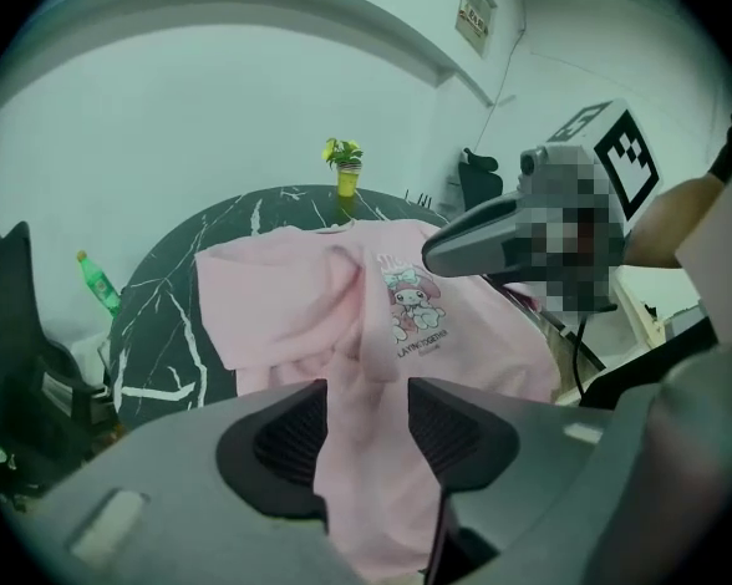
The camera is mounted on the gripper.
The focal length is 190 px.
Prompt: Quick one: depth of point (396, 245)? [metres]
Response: 0.347 metres

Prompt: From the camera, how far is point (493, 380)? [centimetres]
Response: 17.5 centimetres

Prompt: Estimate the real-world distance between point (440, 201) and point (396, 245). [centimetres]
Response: 147.8 centimetres

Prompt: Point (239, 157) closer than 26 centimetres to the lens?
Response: no

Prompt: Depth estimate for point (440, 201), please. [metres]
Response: 1.494 metres

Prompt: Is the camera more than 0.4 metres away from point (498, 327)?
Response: no

